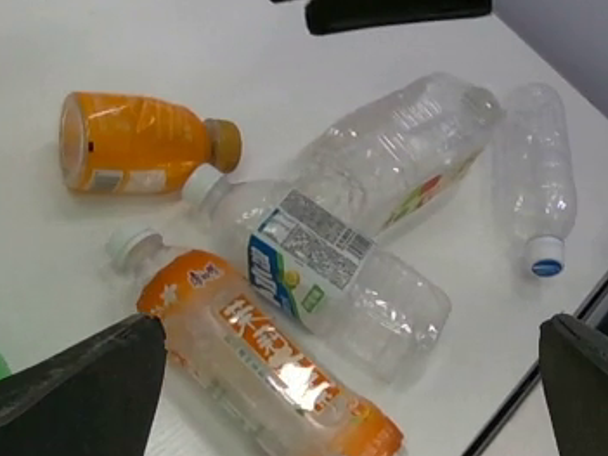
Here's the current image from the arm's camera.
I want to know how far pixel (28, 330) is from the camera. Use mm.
Close to 409 mm.

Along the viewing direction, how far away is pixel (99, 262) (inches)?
Roughly 17.6 in from the viewpoint.

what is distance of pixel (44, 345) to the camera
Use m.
Close to 0.407 m.

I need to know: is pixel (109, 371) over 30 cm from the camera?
no

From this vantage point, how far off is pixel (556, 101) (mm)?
Around 646 mm.

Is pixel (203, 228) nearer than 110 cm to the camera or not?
yes

